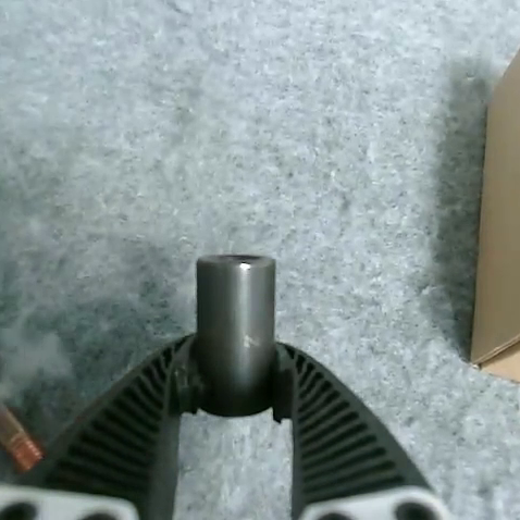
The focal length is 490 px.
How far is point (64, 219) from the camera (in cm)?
19.4
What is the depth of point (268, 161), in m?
0.221
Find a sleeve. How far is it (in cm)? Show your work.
Position in the image: (236, 313)
Endpoints: (196, 335), (274, 335)
Apparent size = 274 - 196 = 78 px
Physical size ≈ 1.8 cm
Depth = focal length * physical size / apparent size = 490 * 1.8 / 78 = 11.3 cm
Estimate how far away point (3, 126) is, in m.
0.212
